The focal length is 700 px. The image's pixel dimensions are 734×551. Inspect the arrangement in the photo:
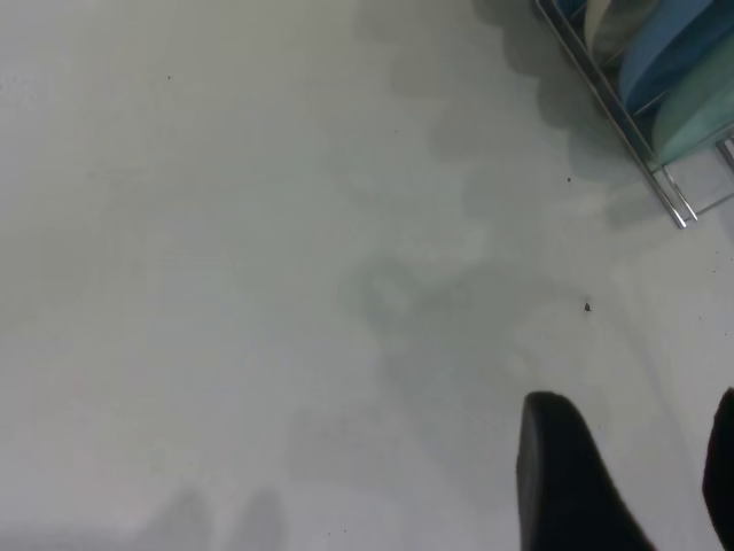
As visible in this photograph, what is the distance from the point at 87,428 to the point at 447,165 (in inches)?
8.53

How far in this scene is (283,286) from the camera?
308 mm

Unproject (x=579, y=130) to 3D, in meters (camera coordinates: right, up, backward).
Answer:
(0.123, 0.093, -0.426)

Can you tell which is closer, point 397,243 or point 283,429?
point 283,429

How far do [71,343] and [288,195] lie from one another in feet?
0.374

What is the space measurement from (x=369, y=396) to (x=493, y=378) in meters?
0.067

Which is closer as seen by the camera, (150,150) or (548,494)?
(548,494)

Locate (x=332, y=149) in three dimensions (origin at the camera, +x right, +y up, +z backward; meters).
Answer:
(-0.021, 0.066, -0.344)

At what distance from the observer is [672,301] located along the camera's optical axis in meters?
0.410

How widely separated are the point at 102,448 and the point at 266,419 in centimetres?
6.2

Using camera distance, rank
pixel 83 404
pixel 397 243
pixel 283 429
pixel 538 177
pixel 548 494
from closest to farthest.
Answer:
pixel 548 494 → pixel 83 404 → pixel 283 429 → pixel 397 243 → pixel 538 177

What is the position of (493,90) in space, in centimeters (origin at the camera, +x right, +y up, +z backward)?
(6.8, 11.2, -40.6)

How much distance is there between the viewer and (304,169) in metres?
0.333

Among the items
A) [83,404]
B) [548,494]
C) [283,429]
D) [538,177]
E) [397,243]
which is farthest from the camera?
[538,177]

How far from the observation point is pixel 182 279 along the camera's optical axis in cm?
29.0

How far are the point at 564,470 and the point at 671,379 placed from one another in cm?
32.3

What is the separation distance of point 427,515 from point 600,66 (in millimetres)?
285

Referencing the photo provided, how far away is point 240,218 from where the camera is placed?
0.310 meters

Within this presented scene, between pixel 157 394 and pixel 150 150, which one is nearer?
pixel 157 394

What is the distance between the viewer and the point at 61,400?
25.5 centimetres

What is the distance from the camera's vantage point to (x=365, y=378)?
12.16 inches

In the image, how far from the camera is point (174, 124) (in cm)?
31.2

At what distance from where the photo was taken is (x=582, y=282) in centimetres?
38.4
